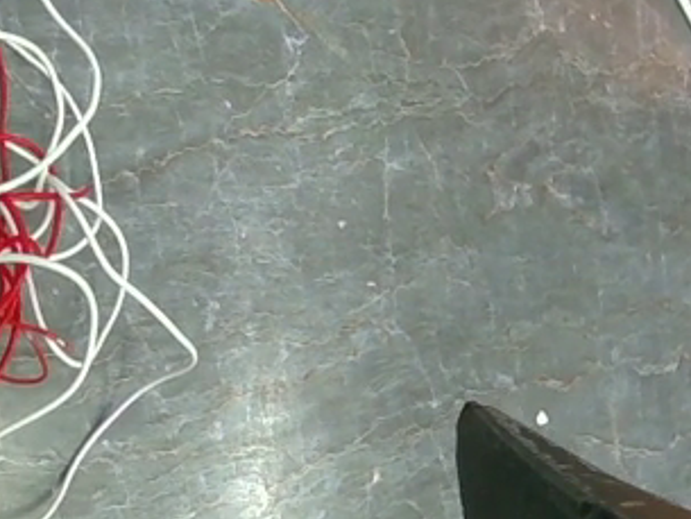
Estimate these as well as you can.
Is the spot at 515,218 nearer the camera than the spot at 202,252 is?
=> No
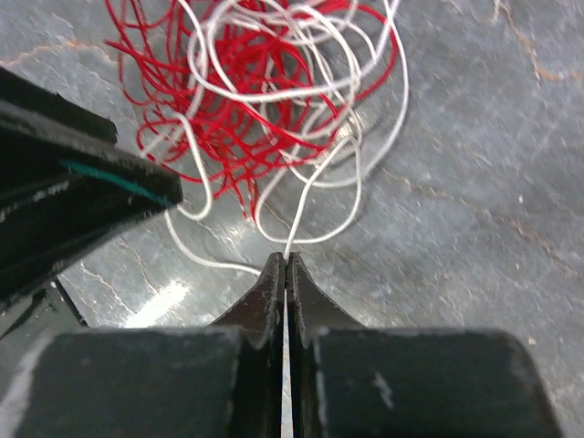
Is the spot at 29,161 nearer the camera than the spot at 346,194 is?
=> Yes
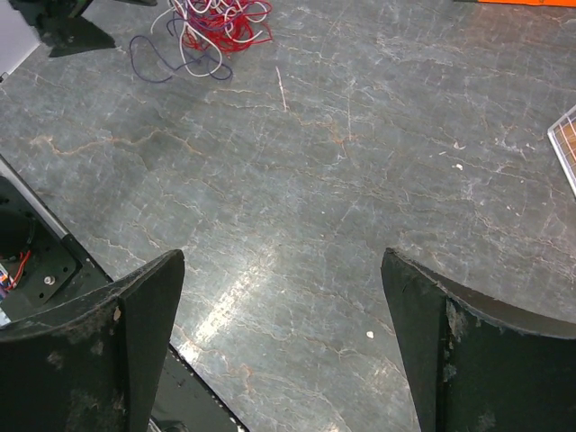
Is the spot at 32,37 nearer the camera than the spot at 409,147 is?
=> No
